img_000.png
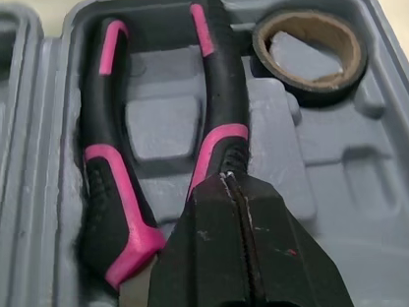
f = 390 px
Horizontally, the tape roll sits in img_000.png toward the right.
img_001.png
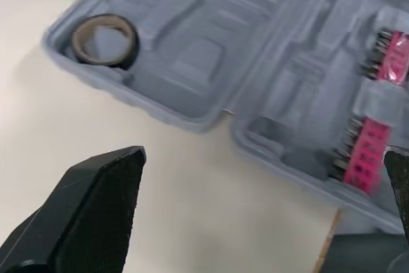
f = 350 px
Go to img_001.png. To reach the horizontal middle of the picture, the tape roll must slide right.
